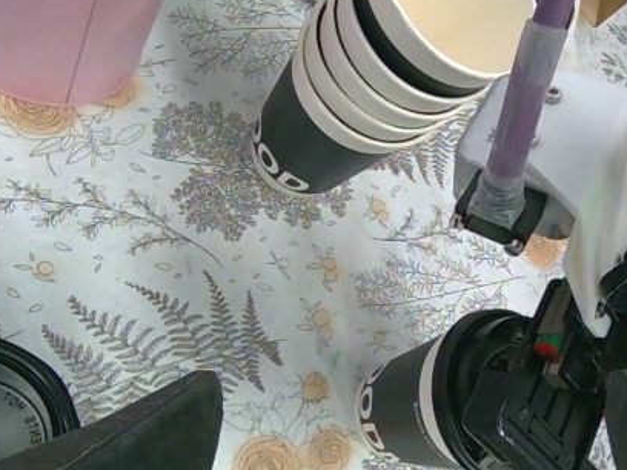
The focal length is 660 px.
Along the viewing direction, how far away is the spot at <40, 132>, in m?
roughly 0.387 m
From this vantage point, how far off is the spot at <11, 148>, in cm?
roughly 37.8 cm
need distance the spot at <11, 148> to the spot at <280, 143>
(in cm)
roughly 13.8 cm
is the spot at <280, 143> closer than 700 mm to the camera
yes
